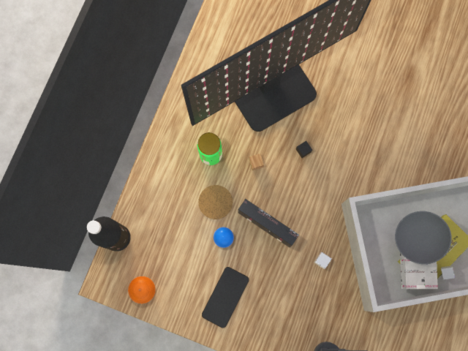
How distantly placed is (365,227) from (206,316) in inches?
19.87

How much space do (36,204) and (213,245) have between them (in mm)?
593

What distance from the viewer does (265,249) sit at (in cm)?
175.0

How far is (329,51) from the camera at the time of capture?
185.6cm

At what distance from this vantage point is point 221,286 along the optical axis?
1724mm

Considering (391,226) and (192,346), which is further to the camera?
(192,346)

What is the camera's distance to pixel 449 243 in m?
1.619

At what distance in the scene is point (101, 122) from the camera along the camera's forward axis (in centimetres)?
226.8

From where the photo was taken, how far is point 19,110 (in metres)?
2.736

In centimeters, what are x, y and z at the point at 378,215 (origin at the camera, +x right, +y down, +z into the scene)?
(40.6, 11.2, 176.4)

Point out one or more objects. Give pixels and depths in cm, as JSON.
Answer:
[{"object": "jar", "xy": [210, 148], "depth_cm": 165.7}, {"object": "block", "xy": [256, 161], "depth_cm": 176.3}]

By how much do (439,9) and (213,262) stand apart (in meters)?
1.006

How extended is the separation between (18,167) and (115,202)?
3.180 feet

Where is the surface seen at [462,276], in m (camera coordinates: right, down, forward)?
(0.632, 0.280, 1.733)

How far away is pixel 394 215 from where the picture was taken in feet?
5.788

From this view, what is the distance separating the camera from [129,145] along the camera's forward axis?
8.882 ft

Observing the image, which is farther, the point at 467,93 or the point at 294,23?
the point at 467,93
